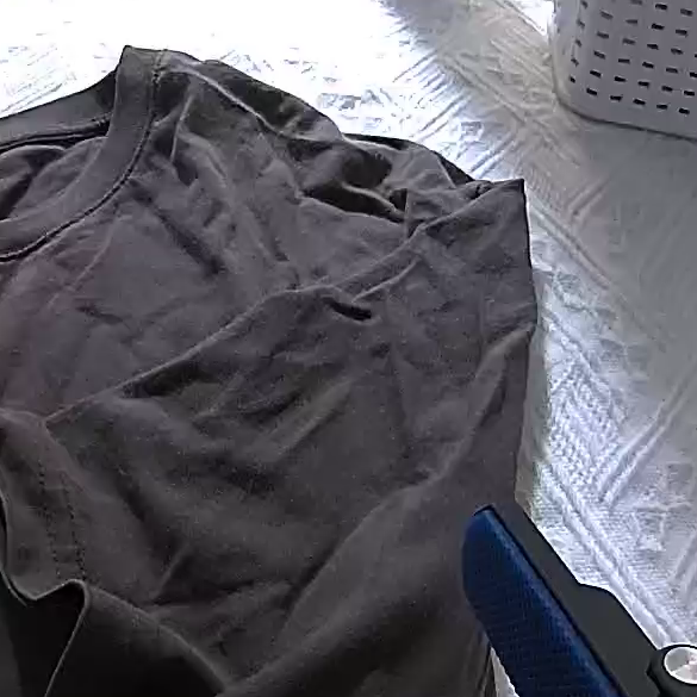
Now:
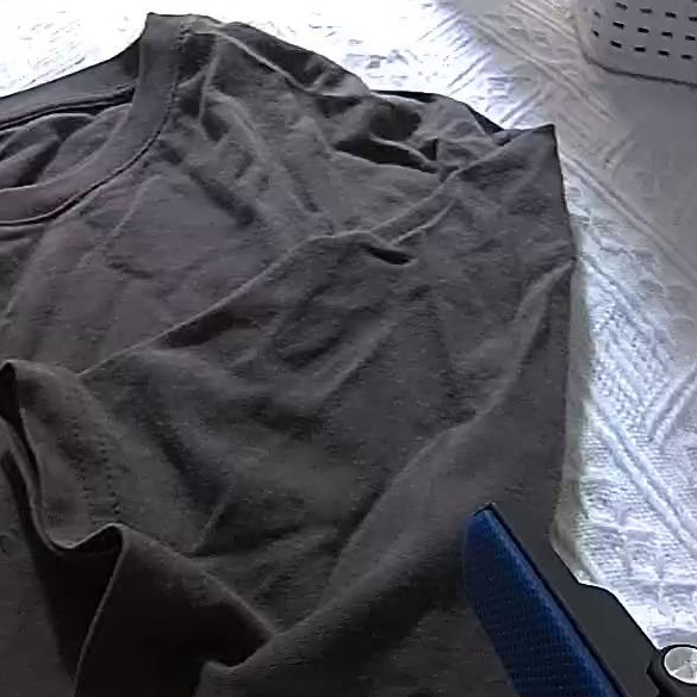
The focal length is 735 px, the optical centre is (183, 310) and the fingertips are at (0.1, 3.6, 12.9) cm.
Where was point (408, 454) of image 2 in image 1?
[361, 513]
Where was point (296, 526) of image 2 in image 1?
[250, 580]
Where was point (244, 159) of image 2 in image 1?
[214, 205]
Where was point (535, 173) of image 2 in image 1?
[501, 230]
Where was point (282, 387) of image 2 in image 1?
[242, 443]
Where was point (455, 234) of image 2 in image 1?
[418, 292]
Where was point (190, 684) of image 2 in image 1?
out of view
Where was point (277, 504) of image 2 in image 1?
[232, 558]
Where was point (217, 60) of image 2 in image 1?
[190, 100]
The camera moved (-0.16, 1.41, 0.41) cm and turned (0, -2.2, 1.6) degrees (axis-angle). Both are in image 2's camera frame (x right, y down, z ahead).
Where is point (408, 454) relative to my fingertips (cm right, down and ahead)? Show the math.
Match in image 1: (361, 513)
Lens distortion: small
Without the rotation = (361, 513) rotated by (0, 2.2, -1.6) degrees = (397, 510)
Parallax in y = 510 − 454 = 56 px
Pixels from centre = 510 − 310 = 200 px
Depth = (focal length × move down − pixels from centre × move ahead) / parallax = (735 × 1.41 − 200 × 0.41) / 56 = (1036.35 − 82) / 56 = 954.35 / 56 = 17.0 cm
Right of the camera ≈ 5.5 cm
Down from the camera ≈ 3.5 cm
Offset = (right, down, depth) − fingertips = (5.5, 3.5, 17.0) − (0.1, 3.6, 12.9) = (5.4, -0.1, 4.1) cm
Between the fingers? no
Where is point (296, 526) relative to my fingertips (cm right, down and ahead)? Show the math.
Match in image 1: (250, 580)
Lens distortion: too large to triangulate
Depth ≈ 15.7 cm
Right of the camera ≈ 2.5 cm
Down from the camera ≈ 4.8 cm
Offset = (right, down, depth) − fingertips = (2.5, 4.8, 15.7) − (0.1, 3.6, 12.9) = (2.4, 1.2, 2.8) cm
Between the fingers? no
